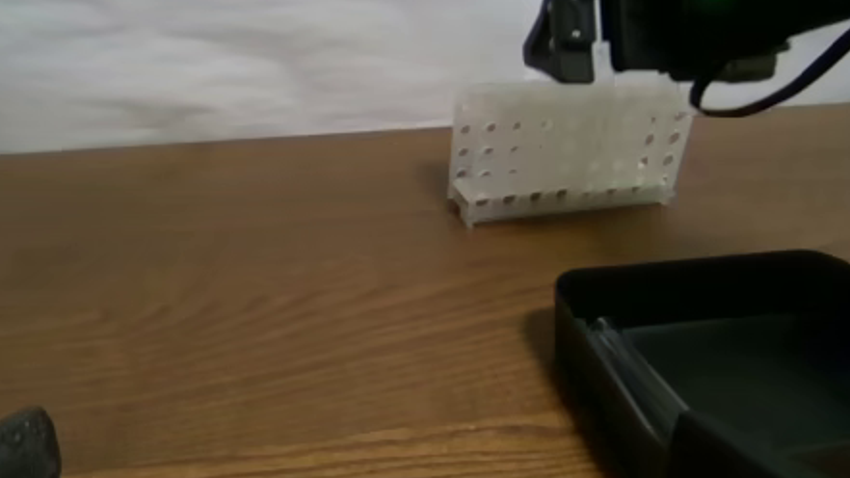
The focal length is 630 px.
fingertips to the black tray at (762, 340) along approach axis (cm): 24.1
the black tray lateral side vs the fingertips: right
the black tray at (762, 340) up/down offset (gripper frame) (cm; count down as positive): 15.4
